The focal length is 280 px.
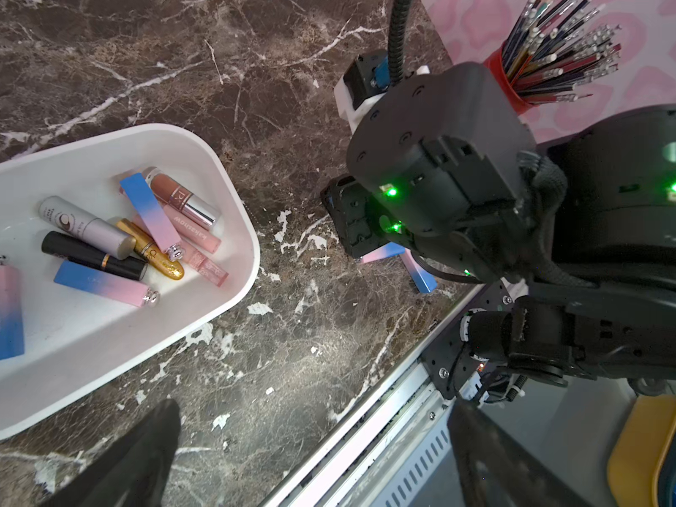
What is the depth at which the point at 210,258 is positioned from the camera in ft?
0.95

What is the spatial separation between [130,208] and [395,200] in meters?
0.27

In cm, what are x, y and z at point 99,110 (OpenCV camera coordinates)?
(-24.5, -13.8, 26.9)

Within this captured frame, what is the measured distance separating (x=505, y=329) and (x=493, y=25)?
19.51 inches

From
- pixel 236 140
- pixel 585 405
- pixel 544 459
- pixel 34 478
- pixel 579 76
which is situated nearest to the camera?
pixel 34 478

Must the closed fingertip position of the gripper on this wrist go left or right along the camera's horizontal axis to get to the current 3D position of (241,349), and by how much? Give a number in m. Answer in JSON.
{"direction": "left", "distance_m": 0.098}

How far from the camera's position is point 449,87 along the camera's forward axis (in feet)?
0.43

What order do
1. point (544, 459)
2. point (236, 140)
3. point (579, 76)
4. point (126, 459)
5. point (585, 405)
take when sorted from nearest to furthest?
point (126, 459) < point (236, 140) < point (579, 76) < point (544, 459) < point (585, 405)

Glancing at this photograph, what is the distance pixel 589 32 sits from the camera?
14.05 inches

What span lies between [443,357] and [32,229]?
1.578 feet

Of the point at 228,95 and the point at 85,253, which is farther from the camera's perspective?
the point at 228,95

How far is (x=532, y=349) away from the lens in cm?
33.5

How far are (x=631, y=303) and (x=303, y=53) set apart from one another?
0.42 m

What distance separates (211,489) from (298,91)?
1.447 feet

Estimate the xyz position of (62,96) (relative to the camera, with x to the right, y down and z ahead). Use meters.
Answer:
(-0.273, -0.145, 0.257)

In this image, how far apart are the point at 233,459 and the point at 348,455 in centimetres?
13.2

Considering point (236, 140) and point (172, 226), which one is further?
point (236, 140)

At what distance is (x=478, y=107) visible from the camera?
12.3 centimetres

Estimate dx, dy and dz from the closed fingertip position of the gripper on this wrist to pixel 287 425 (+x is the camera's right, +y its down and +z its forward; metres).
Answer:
(-0.049, 0.127, 0.213)

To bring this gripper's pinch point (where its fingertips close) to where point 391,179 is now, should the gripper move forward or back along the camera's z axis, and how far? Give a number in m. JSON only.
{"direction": "forward", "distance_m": 0.040}

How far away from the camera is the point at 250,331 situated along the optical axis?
0.31 metres

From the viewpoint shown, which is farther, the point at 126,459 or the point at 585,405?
the point at 585,405

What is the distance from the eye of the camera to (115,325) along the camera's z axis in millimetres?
248

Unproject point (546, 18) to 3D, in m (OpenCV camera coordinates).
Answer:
(0.246, -0.263, 0.360)

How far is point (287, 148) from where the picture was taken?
35.9 centimetres

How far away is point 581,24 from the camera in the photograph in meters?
0.36

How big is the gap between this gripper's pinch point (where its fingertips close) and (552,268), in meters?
0.13
